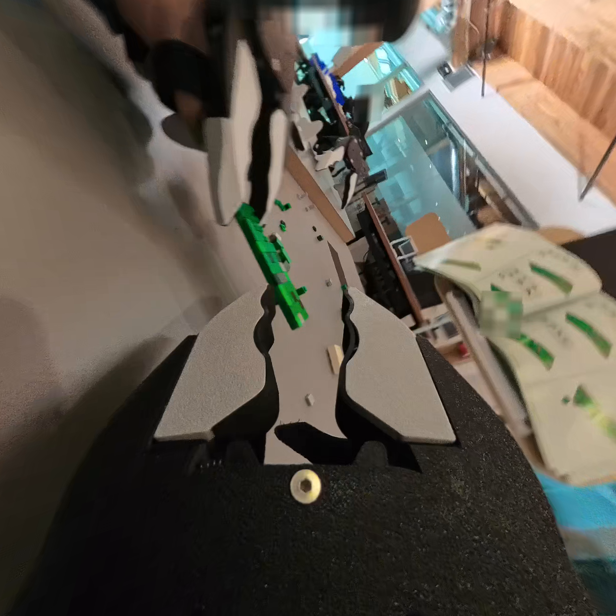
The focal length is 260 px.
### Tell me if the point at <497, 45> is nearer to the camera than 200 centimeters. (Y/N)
N

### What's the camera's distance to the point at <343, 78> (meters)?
4.699 meters

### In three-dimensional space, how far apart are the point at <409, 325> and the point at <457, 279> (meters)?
3.082 meters

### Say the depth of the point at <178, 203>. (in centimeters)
18.3 centimeters

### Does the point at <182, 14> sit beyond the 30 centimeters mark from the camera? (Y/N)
N

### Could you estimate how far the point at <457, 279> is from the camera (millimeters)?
365 millimeters

